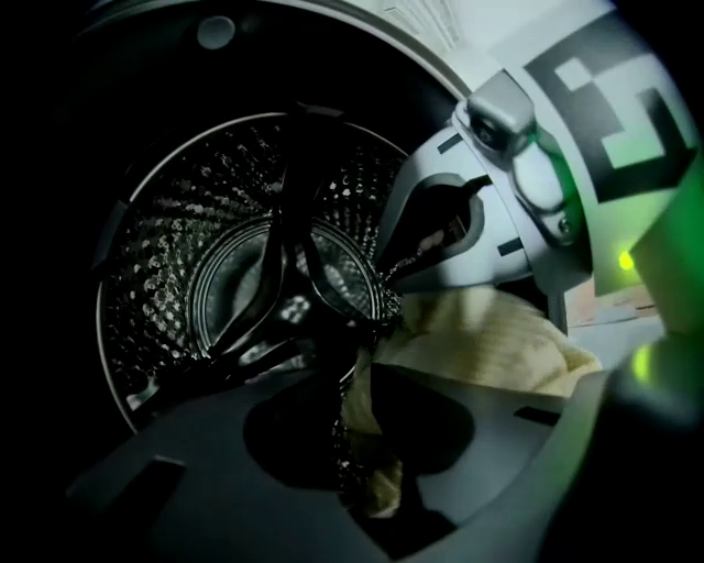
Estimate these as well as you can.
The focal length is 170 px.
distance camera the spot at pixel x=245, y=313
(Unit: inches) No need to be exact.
approx. 15in
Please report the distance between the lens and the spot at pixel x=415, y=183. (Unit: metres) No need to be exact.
approx. 0.09m
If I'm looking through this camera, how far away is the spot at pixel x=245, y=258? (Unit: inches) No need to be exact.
approx. 15in
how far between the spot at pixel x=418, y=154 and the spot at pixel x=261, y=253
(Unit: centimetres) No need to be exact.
approx. 42cm
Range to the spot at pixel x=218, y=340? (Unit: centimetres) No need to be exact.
approx. 33cm
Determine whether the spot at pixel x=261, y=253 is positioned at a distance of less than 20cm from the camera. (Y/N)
N
